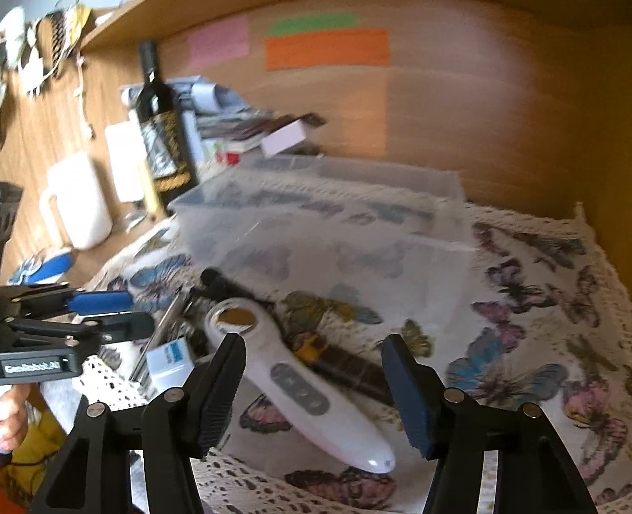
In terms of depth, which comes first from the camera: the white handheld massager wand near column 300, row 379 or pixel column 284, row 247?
Between the white handheld massager wand near column 300, row 379 and pixel column 284, row 247, the one that comes first in depth is the white handheld massager wand near column 300, row 379.
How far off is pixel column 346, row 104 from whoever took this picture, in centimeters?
From where the picture was taken, pixel column 346, row 104 is about 39.6 cm away.
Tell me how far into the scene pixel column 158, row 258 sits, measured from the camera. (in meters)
Pixel column 158, row 258 is at a depth of 0.290 m.
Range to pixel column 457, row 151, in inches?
The range from the camera to pixel column 457, row 151 is 14.5 in.
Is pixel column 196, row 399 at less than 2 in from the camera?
No.
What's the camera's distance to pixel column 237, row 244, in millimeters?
Measured from the camera, pixel column 237, row 244 is 230 mm away.
